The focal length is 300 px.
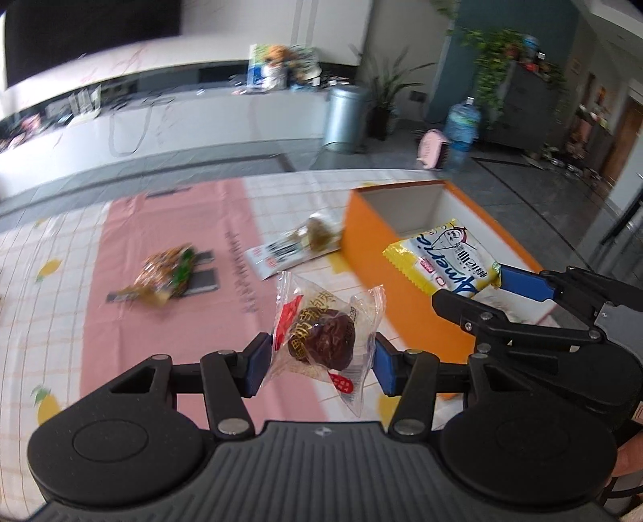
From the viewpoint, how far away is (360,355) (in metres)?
0.133

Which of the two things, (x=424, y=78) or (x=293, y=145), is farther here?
(x=424, y=78)

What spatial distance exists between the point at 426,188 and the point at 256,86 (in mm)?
1563

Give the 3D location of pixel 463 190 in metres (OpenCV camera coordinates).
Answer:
(0.863, -0.487, 1.666)

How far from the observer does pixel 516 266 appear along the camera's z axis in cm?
40.8

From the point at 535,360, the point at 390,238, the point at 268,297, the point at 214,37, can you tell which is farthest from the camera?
the point at 214,37

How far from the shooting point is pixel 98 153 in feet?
4.051

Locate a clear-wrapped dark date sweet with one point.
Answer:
[326,341]

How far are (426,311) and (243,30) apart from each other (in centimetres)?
185.0

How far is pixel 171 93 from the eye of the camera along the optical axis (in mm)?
1385

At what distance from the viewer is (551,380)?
0.276ft

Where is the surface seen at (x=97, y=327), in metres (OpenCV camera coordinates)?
(-0.305, 0.078, 0.315)

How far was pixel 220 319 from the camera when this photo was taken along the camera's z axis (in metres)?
0.364

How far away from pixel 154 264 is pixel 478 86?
2.860m

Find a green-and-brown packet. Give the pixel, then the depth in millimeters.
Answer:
(165, 277), 357 millimeters

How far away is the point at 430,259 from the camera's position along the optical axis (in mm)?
186

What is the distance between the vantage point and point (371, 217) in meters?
0.384

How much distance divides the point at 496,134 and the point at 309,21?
6.416 ft

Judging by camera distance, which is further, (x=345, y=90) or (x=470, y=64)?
(x=470, y=64)
